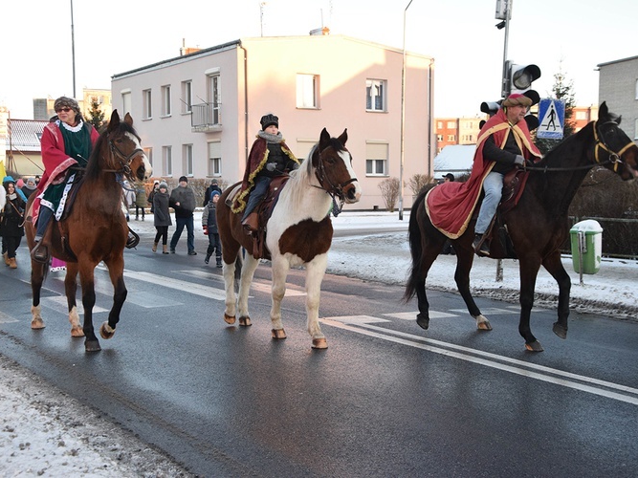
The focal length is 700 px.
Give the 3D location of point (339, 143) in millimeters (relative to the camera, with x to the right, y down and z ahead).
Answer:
(201, -953, 6982)

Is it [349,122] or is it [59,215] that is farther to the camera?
[349,122]

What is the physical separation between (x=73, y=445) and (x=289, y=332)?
13.4 feet

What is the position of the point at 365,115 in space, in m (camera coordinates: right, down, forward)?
(2.79, -7.37, 41.46)

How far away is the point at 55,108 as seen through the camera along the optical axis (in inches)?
293

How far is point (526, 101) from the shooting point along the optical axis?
7.64 m

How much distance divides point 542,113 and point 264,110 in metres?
28.2

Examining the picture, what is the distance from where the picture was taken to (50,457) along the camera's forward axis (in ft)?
14.1

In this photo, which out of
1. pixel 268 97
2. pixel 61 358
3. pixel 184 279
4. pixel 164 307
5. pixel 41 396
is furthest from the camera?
pixel 268 97

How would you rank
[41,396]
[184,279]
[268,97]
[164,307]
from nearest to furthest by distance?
[41,396] → [164,307] → [184,279] → [268,97]

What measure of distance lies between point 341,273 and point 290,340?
7092mm

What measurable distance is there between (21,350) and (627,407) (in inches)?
234

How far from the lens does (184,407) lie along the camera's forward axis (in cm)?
547

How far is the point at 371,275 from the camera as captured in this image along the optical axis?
46.9ft

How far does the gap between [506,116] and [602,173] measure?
882cm

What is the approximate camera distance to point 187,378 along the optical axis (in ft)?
20.8

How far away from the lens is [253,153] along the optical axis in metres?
8.14

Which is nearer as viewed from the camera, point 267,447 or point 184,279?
point 267,447

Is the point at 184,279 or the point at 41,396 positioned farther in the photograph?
the point at 184,279

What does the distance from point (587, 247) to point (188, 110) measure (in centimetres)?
3456

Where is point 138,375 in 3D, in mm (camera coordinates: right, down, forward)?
(-1666, 1256, 6453)

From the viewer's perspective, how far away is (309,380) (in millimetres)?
6194

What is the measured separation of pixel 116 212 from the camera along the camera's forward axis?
289 inches
